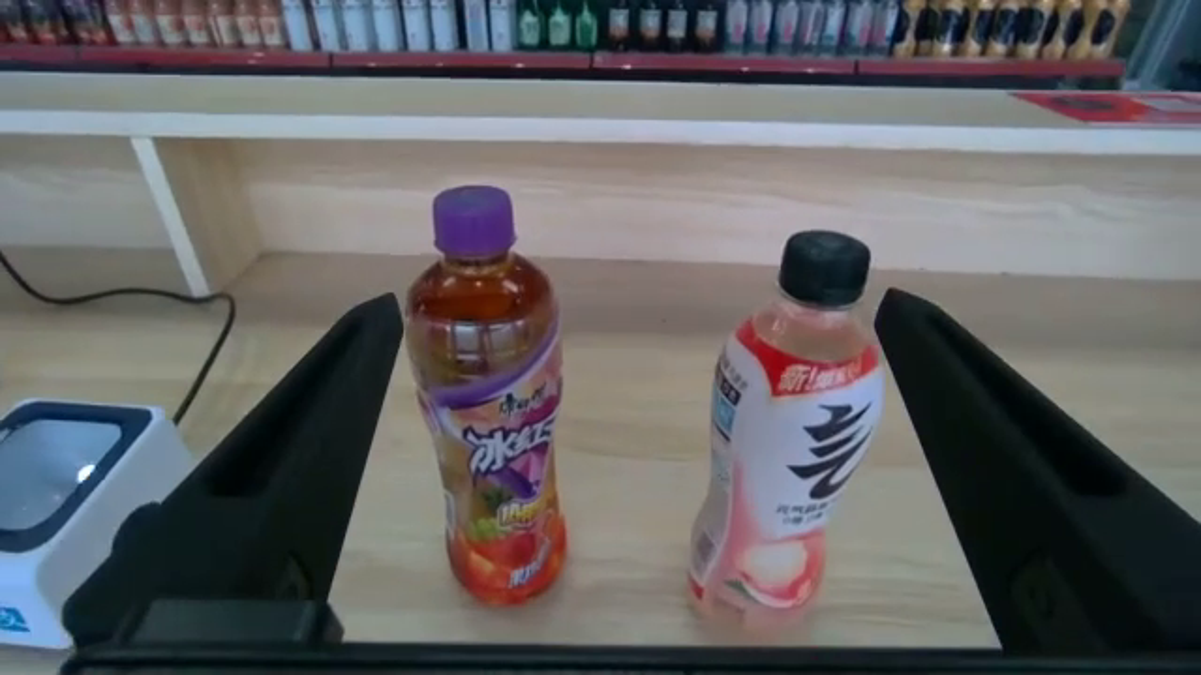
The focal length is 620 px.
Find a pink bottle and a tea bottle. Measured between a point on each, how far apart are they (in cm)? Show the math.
Pink bottle: at (789, 430), depth ≈ 23.3 cm
Tea bottle: at (492, 394), depth ≈ 23.3 cm
Difference across the image ≈ 11.3 cm
Depth difference = 23.3 - 23.3 = 0.0 cm
Distance = √(difference across the image² + depth difference²) = √(11.3² + 0.0²) = 11.3 cm
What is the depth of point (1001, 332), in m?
0.588
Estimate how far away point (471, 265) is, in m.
0.219
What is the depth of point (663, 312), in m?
0.583
